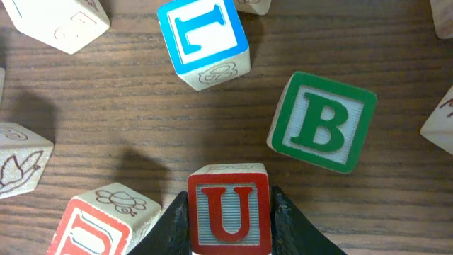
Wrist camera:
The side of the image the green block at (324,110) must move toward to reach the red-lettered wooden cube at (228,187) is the left.
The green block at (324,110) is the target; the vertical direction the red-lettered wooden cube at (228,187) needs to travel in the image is up.
